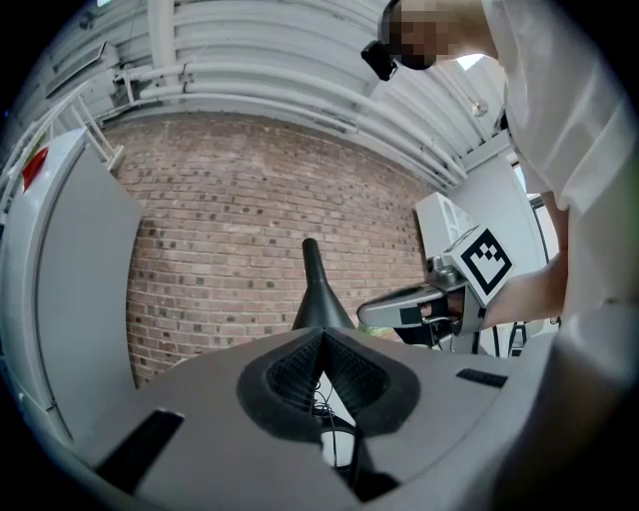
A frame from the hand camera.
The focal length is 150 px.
pixel column 201, row 225 z-depth = 69.2 centimetres
pixel column 415, row 234 z-depth = 135.2 centimetres
pixel column 440, row 262 z-depth = 17.3 centimetres
